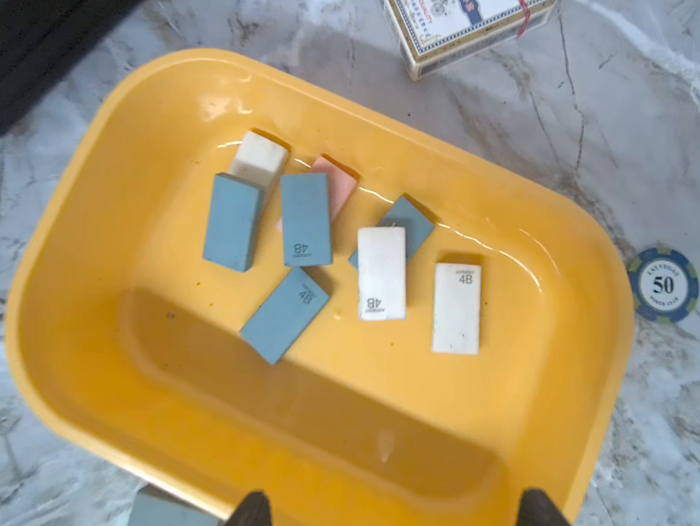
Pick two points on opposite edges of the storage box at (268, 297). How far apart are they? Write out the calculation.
True span: about 24.2 cm
Endpoints: (54, 194), (597, 456)
Apparent span = sqrt((597 - 54)^2 + (456 - 194)^2) = 603 px
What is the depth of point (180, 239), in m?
0.251
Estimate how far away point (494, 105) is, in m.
0.263
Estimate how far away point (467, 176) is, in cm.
19.9
